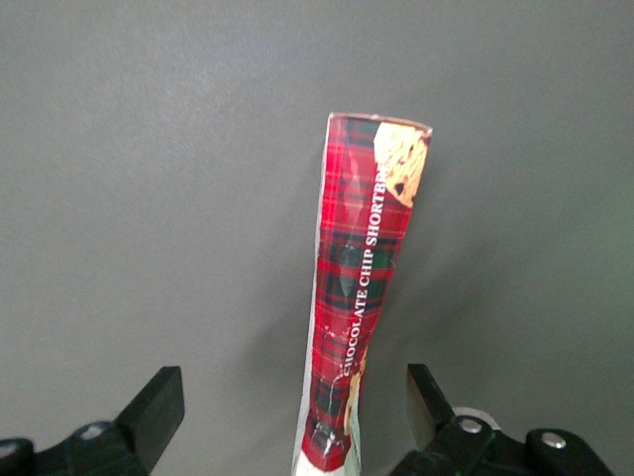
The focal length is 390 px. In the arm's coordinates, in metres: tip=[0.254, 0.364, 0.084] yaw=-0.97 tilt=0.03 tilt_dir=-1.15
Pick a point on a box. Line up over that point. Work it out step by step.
Box: at (358, 297)
Spot straight below the gripper: (296, 301)
Offset right in the image ≈ 0.027 m
Offset up in the image ≈ 0.032 m
Image right, in the arm's axes = (cos(yaw), sin(yaw)) = (cos(-0.97), sin(-0.97)) = (0.565, -0.825)
Image up, in the arm's axes = (-sin(yaw), cos(yaw)) = (0.825, 0.565)
Move = offset right × image right + offset up × image up = 0.027 × (0.565, -0.825) + 0.032 × (0.825, 0.565) = (0.042, -0.004) m
New position = tip + move = (0.254, 0.364) + (0.042, -0.004) = (0.296, 0.360) m
Length of the move = √(0.042² + (-0.004)²) = 0.042 m
Already lined up (within 0.02 m)? 0.042 ≥ 0.02, so no
